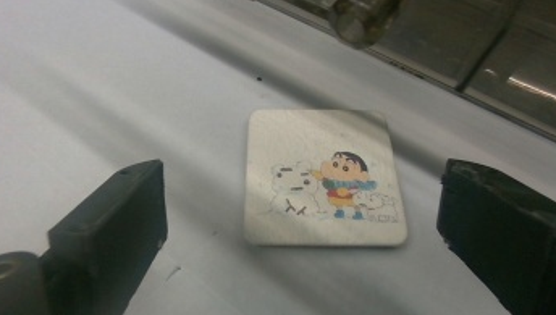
(1) How far off is point x=427, y=291 from whoever took this picture?
A: 3 cm
B: 12 cm
C: 8 cm
D: 5 cm
Solution: B
(2) Camera-to-card at x=320, y=176 range?
A: 123 cm
B: 13 cm
C: 58 cm
D: 28 cm
Solution: B
(3) please estimate depth for point x=230, y=163
A: 14 cm
B: 21 cm
Solution: A
(4) how far away is point x=204, y=170 from the camera in this shot
A: 14 cm
B: 7 cm
Solution: A
(5) What is the distance between point x=356, y=118 and the card at x=320, y=176, measured point to point?
A: 3 cm
B: 5 cm
Solution: A
(6) Which of point x=370, y=257 and point x=25, y=123 is the camera farther from?
A: point x=370, y=257
B: point x=25, y=123
Solution: B
(7) What is the distance between the camera and point x=396, y=147?
A: 9 cm
B: 15 cm
Solution: B
